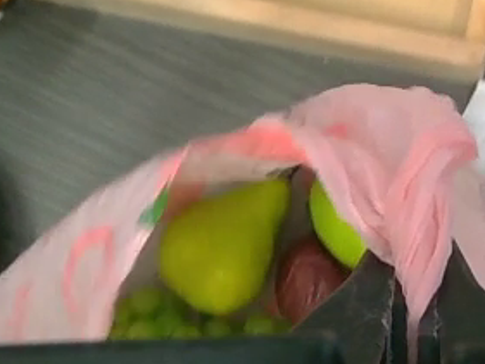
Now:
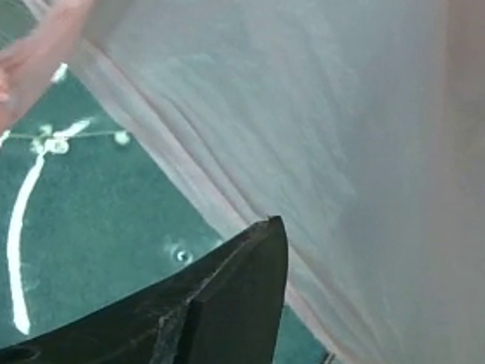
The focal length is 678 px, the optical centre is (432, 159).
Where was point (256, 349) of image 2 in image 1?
on the gripper
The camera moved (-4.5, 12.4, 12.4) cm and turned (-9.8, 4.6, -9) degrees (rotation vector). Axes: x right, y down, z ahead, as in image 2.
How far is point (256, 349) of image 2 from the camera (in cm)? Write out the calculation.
In image 1: it moves with the camera, so can't triangulate
Estimated depth ≈ 12.4 cm
